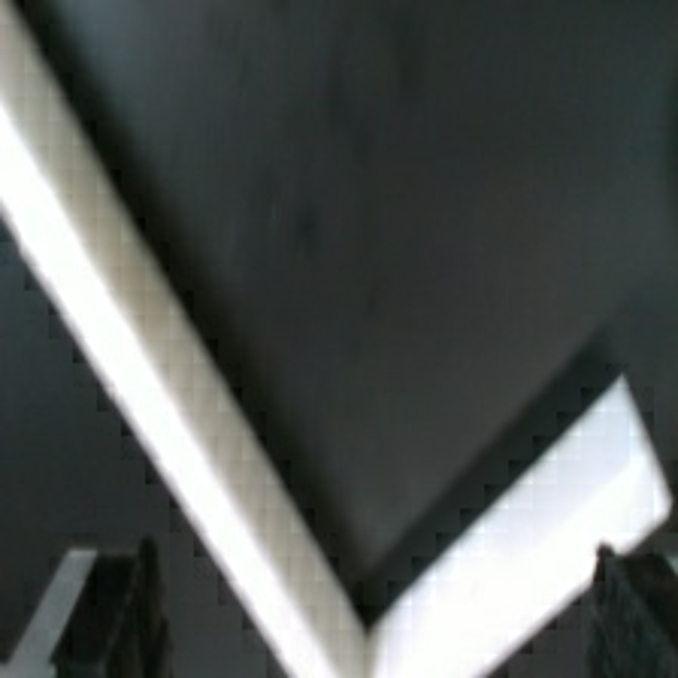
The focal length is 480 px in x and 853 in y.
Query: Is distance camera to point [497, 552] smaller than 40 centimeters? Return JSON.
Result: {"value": true}
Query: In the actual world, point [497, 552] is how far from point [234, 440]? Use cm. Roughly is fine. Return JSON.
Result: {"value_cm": 13}
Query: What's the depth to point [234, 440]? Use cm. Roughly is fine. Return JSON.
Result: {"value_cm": 24}
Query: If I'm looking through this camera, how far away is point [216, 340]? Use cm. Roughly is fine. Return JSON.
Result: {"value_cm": 24}
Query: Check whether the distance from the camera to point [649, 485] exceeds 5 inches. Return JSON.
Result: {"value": true}
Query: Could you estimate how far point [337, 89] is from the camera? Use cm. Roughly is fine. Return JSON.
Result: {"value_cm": 20}
